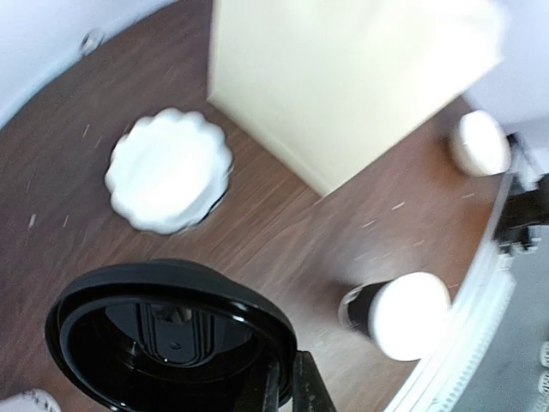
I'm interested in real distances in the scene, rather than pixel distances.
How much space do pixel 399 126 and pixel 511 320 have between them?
0.511m

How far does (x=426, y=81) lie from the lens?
0.522 feet

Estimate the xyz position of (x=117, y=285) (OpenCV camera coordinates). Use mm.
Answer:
(-40, 17, 61)

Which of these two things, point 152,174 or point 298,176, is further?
point 298,176

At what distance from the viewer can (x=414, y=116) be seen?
0.187 metres

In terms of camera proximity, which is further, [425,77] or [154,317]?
[425,77]

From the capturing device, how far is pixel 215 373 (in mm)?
104

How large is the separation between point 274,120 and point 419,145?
28.4 cm

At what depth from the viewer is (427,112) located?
0.179 metres

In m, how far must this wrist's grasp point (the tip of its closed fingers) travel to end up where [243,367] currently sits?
0.019

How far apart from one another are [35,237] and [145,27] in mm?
370

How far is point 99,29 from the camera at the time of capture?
0.356 meters

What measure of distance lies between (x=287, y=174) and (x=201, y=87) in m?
0.178

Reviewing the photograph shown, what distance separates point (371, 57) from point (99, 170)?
0.331m

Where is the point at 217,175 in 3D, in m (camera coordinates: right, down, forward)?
(-0.071, -0.043, 0.313)

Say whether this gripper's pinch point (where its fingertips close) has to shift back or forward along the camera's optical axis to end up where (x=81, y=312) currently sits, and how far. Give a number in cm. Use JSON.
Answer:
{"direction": "back", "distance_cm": 3.2}

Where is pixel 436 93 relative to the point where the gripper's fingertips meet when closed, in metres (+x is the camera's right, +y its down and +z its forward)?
(0.101, -0.133, 0.068)

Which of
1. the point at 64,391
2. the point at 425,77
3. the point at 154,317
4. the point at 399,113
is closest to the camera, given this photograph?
the point at 154,317

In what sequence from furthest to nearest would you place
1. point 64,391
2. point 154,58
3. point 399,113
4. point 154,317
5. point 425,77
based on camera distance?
point 154,58 → point 64,391 → point 399,113 → point 425,77 → point 154,317

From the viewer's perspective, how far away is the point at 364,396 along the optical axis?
331mm

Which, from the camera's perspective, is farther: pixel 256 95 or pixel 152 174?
pixel 152 174

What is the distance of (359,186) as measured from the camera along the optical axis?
1.311ft

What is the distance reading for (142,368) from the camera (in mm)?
99

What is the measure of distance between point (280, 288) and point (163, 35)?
0.428 m

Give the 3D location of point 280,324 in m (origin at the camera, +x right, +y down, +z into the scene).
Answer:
(-0.001, 0.031, 0.077)

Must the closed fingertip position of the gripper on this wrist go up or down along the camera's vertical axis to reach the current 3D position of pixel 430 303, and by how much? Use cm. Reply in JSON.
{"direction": "down", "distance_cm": 3.7}

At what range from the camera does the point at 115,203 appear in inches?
11.06
